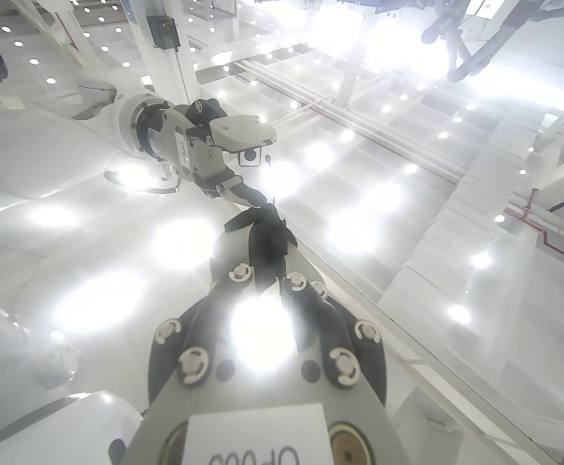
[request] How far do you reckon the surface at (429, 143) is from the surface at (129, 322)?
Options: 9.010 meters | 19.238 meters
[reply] 9.010 meters
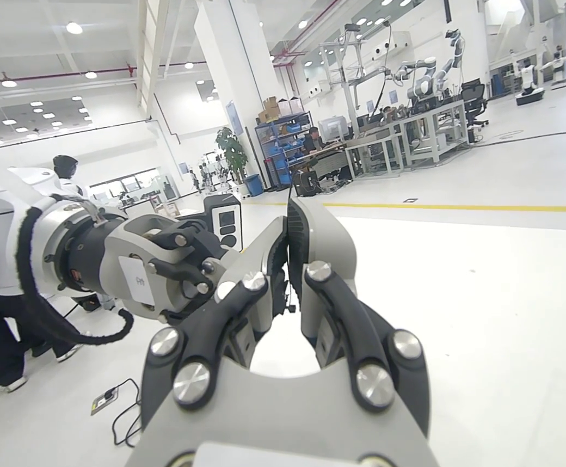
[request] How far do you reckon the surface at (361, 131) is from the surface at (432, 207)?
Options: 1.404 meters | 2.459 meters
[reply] 2.459 meters
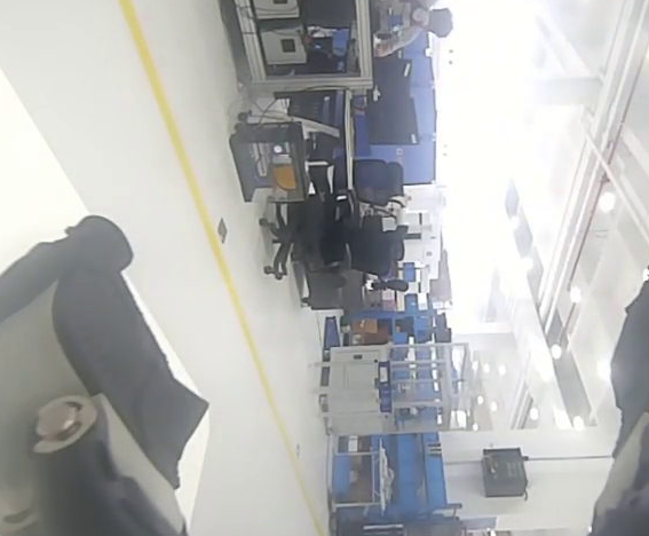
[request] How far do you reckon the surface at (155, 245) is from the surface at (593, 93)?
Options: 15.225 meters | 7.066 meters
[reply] 7.066 meters
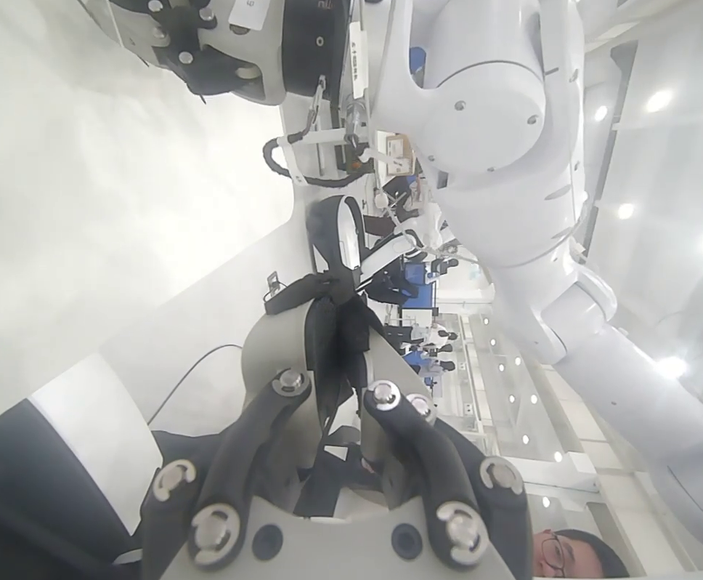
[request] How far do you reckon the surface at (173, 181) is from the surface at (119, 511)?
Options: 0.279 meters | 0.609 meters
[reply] 0.609 meters
